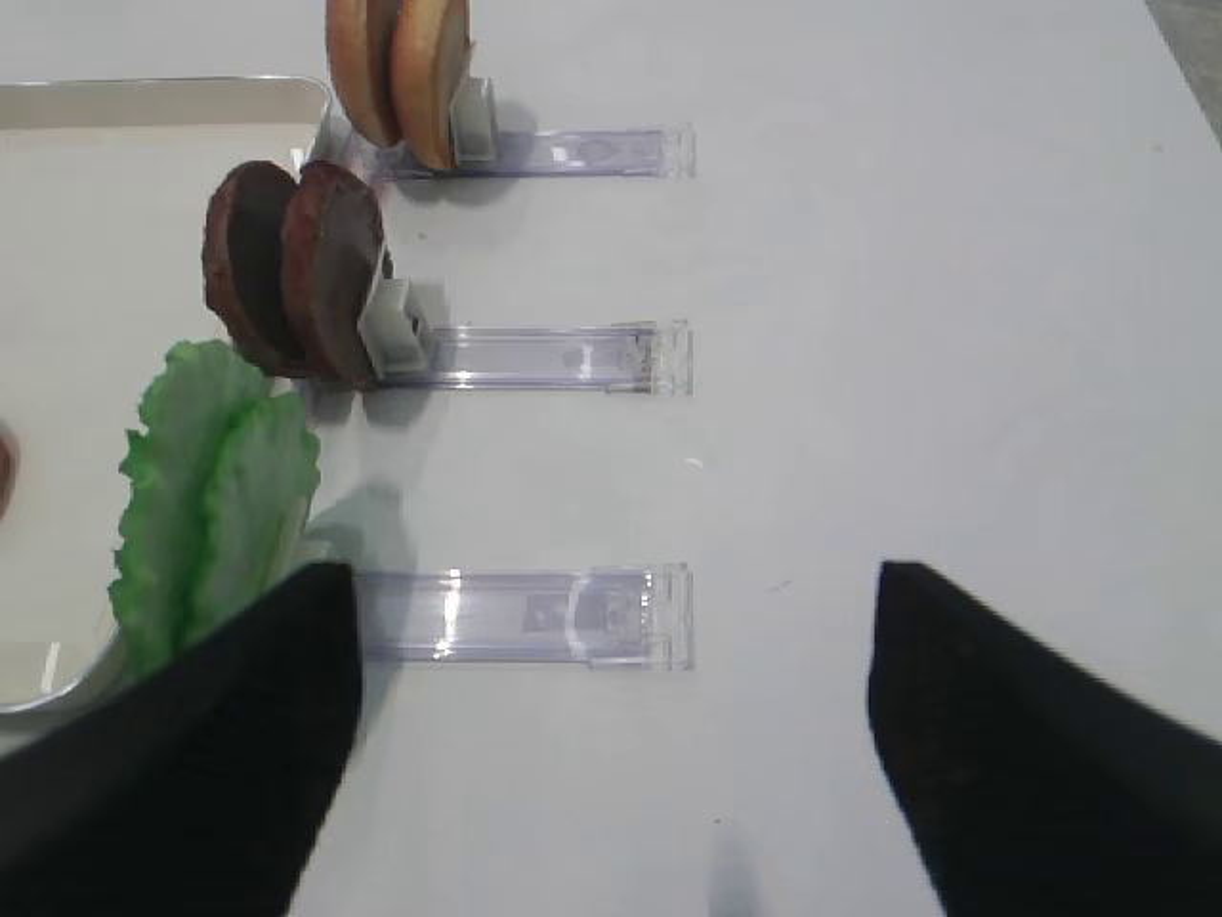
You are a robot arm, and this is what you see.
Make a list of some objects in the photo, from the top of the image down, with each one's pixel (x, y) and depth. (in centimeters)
1. toy burger bun: [359, 33]; 43.0 cm
2. toy burger bun: [432, 46]; 44.0 cm
3. clear plastic rail: [642, 153]; 50.8 cm
4. white tray: [105, 188]; 51.2 cm
5. toy burger bun: [333, 230]; 36.0 cm
6. toy burger bun: [241, 251]; 35.8 cm
7. clear plastic rail: [636, 358]; 42.2 cm
8. green toy lettuce: [222, 472]; 27.2 cm
9. clear plastic rail: [625, 618]; 34.6 cm

